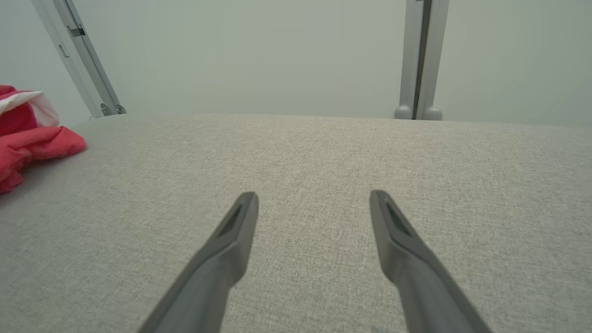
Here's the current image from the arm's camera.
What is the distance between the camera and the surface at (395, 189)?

0.226 metres from the camera.

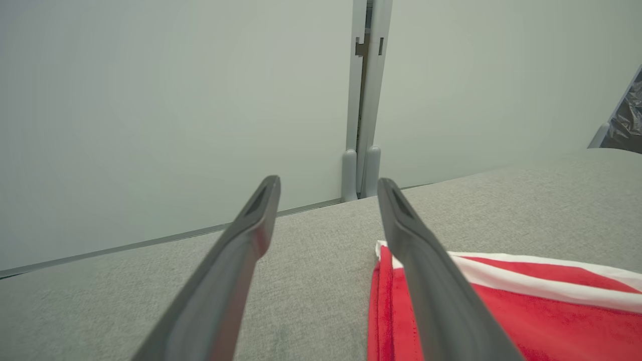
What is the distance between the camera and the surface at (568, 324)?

0.141 metres from the camera.

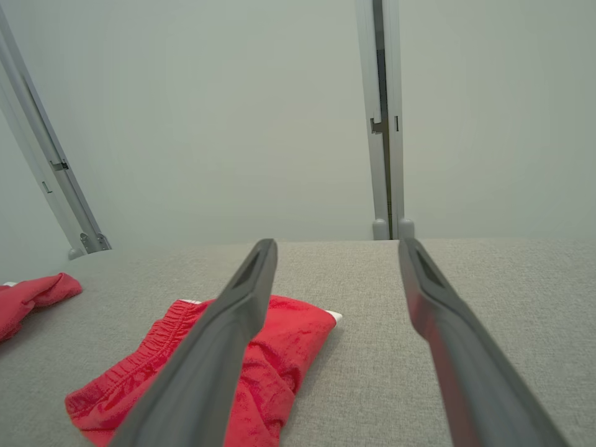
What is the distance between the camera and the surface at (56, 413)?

0.279 metres from the camera.

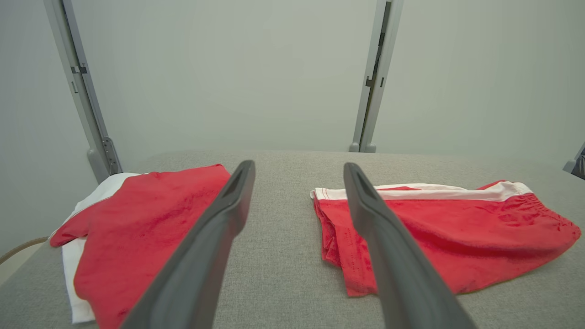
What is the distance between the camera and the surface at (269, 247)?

0.269 metres from the camera.

